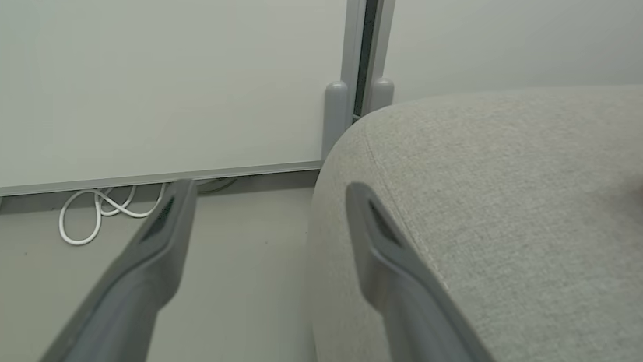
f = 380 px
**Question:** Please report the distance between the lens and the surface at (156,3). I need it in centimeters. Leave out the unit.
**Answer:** 50.3

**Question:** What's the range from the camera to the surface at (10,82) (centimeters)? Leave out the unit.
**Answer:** 51.7

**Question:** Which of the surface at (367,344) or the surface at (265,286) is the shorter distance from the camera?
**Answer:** surface at (367,344)

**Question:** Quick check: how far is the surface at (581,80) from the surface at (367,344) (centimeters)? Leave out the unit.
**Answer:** 71.5

